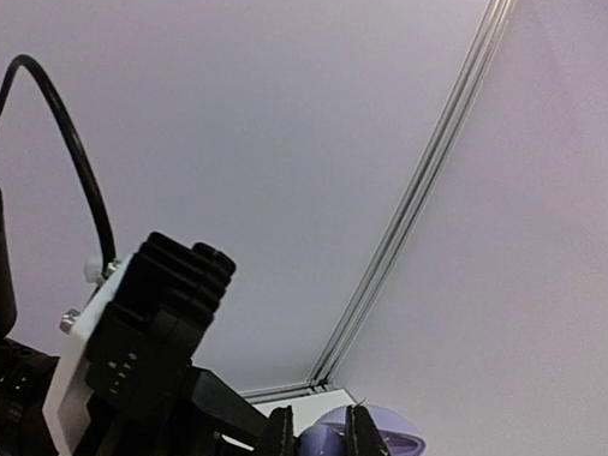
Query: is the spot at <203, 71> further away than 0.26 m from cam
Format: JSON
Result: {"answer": true}
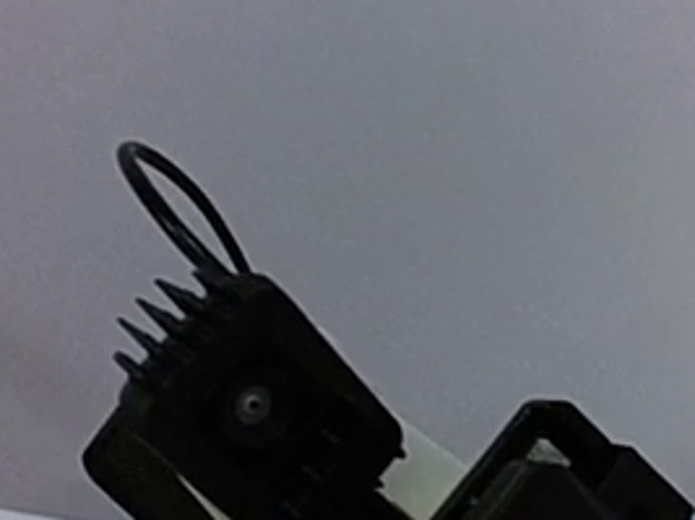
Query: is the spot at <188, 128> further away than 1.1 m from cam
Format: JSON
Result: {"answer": false}
